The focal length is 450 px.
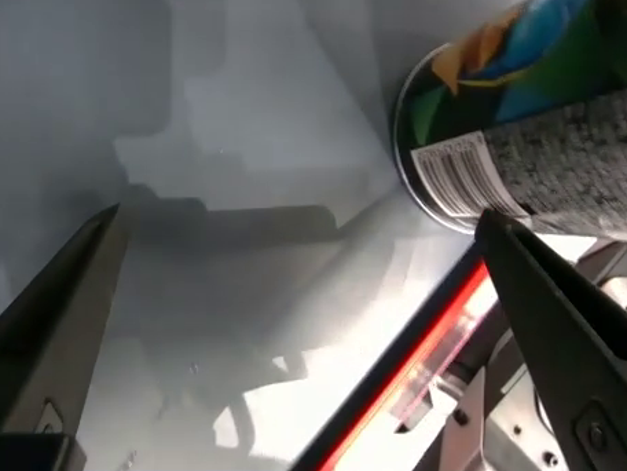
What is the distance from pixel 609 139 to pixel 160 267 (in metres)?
0.115

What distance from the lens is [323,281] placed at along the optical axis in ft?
0.492

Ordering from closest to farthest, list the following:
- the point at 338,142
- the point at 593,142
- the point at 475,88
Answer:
1. the point at 593,142
2. the point at 475,88
3. the point at 338,142

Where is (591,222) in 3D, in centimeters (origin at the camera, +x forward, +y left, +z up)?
(10.9, -6.3, 0.3)

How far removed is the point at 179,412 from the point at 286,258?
0.059 metres

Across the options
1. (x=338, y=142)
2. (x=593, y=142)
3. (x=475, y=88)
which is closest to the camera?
(x=593, y=142)

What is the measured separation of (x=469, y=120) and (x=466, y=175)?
0.016 m

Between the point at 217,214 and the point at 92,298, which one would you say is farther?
the point at 217,214

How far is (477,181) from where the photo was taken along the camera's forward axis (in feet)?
0.420

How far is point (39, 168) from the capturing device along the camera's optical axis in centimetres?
12.3

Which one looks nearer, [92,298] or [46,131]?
[92,298]

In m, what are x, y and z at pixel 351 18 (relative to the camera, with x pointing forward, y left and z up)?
(0.151, -0.012, 0.071)

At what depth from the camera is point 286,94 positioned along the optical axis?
0.145 meters

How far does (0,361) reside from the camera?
2.87 inches

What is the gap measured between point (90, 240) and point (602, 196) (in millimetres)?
115

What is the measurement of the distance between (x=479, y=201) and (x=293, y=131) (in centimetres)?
6.0

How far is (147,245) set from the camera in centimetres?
13.4

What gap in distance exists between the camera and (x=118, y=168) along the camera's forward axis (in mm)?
130

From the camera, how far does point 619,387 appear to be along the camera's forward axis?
81 millimetres

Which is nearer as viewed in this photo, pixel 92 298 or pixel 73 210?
pixel 92 298

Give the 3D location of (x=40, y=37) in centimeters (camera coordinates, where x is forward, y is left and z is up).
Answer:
(12.0, 7.6, 5.5)

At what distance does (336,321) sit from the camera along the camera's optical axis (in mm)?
152
